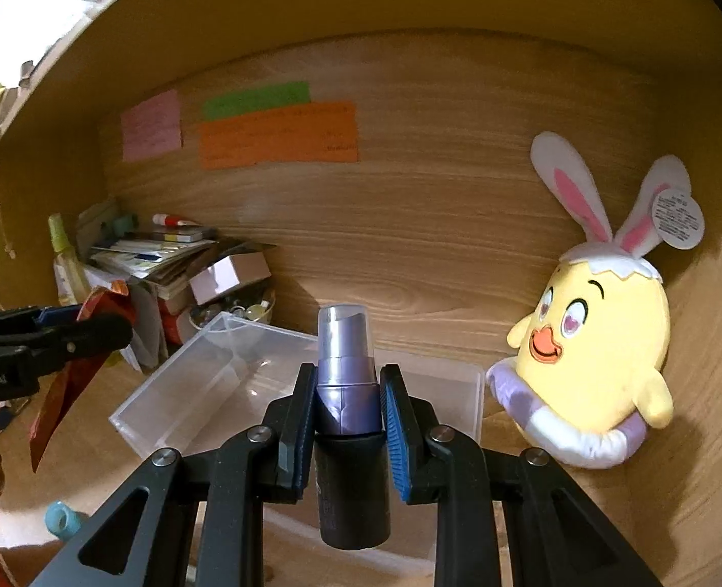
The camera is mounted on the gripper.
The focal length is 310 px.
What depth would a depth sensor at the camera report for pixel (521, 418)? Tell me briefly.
Measured from the camera, pixel (521, 418) is 194 millimeters away.

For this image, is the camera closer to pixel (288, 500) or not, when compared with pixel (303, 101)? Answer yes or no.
yes

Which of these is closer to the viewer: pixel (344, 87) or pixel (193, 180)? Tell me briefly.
Of pixel (344, 87) and pixel (193, 180), the lower depth value goes to pixel (344, 87).

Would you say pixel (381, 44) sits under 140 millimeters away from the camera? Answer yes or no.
no

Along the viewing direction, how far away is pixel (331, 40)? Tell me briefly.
The range from the camera to pixel (331, 40) is 236 millimeters.

